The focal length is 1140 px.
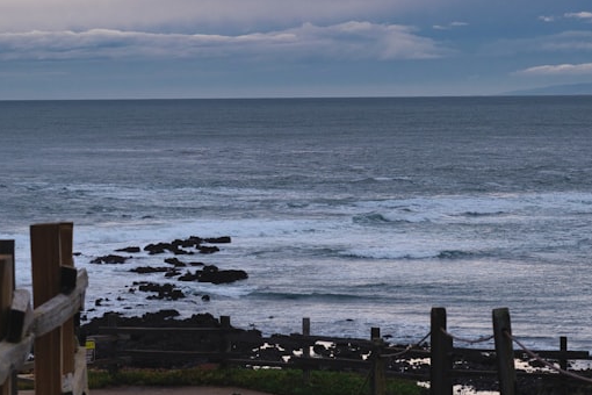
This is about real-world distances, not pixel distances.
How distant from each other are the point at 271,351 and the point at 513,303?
11446 millimetres

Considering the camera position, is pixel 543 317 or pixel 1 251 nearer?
pixel 1 251

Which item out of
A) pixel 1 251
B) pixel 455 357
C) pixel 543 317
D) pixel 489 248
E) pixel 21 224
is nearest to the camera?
pixel 1 251

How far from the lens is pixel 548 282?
4275 centimetres

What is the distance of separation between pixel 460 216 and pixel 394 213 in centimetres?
399

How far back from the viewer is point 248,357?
86.4 feet

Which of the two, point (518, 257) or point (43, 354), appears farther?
point (518, 257)

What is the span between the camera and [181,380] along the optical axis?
84.2 feet

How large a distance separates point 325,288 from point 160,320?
7.51 m

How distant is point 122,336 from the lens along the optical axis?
33.3 m

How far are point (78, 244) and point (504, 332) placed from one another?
46588mm

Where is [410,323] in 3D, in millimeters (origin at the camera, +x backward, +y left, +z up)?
(-35013, -3477, -3842)

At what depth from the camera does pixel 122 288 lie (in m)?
44.4

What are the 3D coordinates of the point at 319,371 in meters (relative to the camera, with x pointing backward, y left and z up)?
(-26.74, -0.55, -4.06)

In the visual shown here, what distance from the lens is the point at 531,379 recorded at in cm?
2822

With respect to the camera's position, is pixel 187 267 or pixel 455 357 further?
pixel 187 267

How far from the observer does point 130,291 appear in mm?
43787

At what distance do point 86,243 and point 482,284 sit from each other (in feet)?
72.6

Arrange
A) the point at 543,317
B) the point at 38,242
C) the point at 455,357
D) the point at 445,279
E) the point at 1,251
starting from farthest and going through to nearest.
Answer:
the point at 445,279
the point at 543,317
the point at 455,357
the point at 38,242
the point at 1,251

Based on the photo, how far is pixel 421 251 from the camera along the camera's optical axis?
52.0 meters

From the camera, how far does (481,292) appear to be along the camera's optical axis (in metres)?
40.8

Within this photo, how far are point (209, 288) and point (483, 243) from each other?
53.4 ft

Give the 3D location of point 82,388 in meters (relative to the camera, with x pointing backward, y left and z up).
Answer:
(-9.86, 1.85, -1.66)
